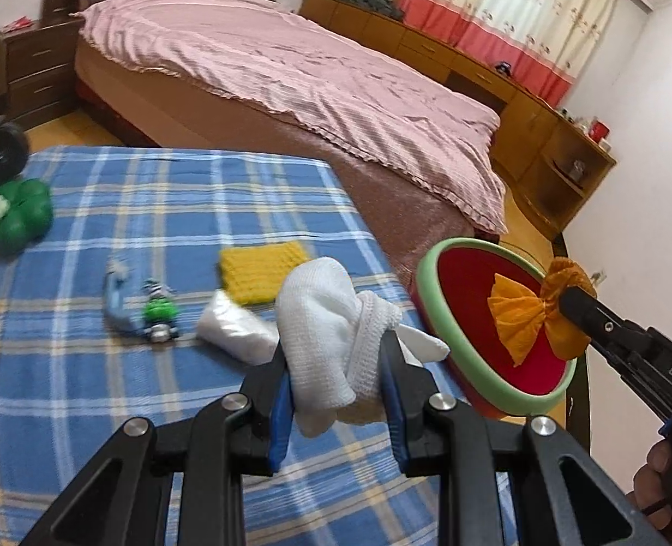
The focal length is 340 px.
farther item, the orange wrapper at 539,312 vs the white cloth at 331,329 = The orange wrapper.
point 350,402 observed depth = 99 mm.
measured depth of point 473,108 = 1587 mm.
farthest of point 132,247 and point 559,247 = Point 559,247.
point 396,131 depth (from camera) = 807 mm.
shallower of point 581,49 and point 167,166 = Point 167,166.
